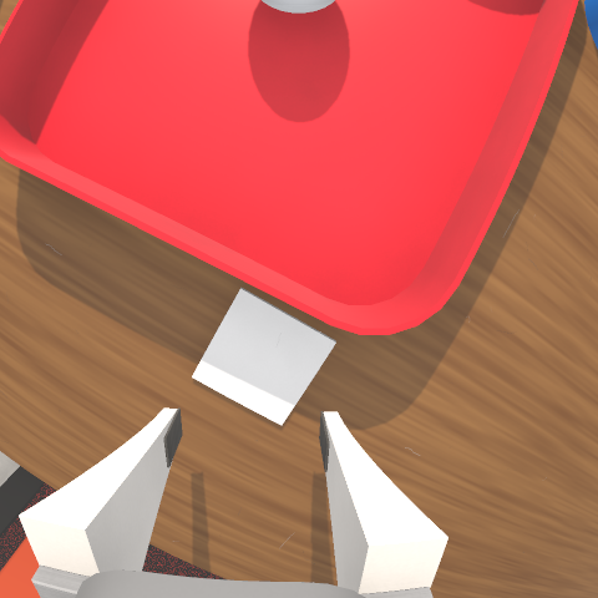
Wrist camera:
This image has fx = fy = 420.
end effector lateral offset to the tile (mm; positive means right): +4
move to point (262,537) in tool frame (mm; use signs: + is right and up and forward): +3, -97, +33
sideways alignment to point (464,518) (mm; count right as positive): +122
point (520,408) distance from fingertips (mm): 143
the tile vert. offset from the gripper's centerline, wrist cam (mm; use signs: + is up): +16
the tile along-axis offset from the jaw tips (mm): 32
